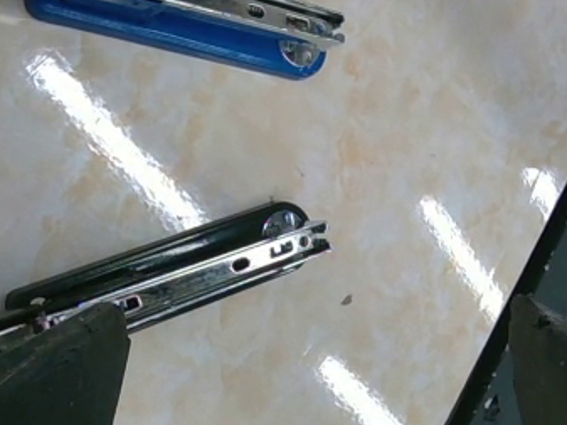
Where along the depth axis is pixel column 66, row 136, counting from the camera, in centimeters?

around 27.7 cm

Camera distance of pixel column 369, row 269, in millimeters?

around 380 mm

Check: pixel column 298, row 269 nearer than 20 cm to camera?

nope

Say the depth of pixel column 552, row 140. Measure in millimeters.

around 505 mm

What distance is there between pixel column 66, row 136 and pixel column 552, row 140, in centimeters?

around 37.8 cm

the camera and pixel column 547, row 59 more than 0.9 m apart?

nope

